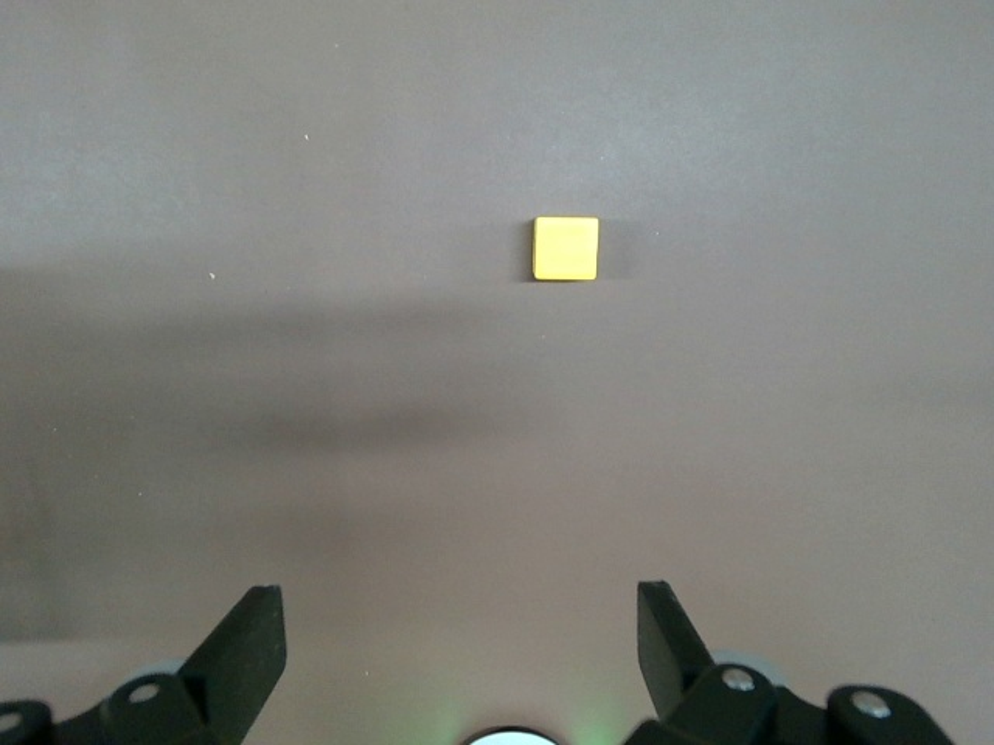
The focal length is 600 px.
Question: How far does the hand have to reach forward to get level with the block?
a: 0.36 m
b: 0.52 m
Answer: a

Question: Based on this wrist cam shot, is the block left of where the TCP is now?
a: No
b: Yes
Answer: a

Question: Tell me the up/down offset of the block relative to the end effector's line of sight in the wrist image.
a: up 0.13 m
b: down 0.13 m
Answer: a

